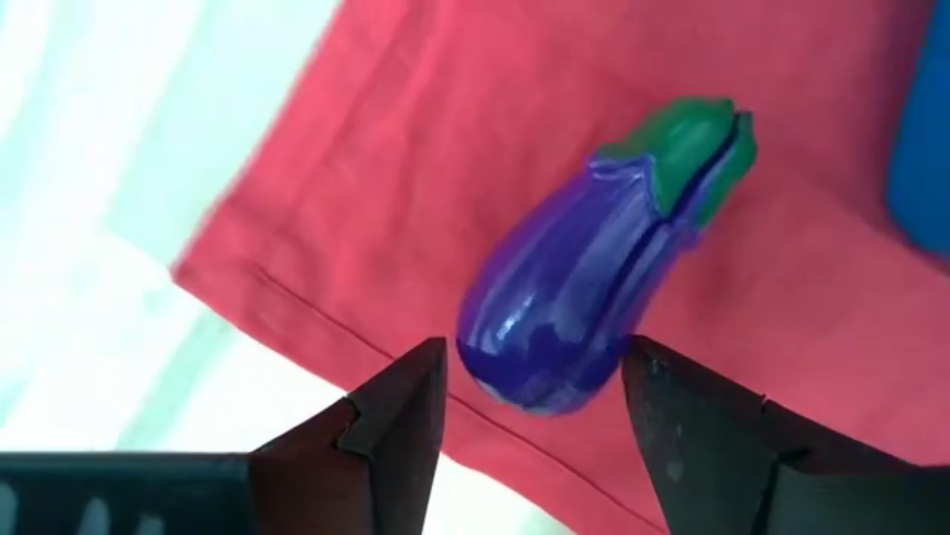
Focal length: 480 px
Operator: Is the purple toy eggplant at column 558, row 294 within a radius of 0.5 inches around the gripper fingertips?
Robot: no
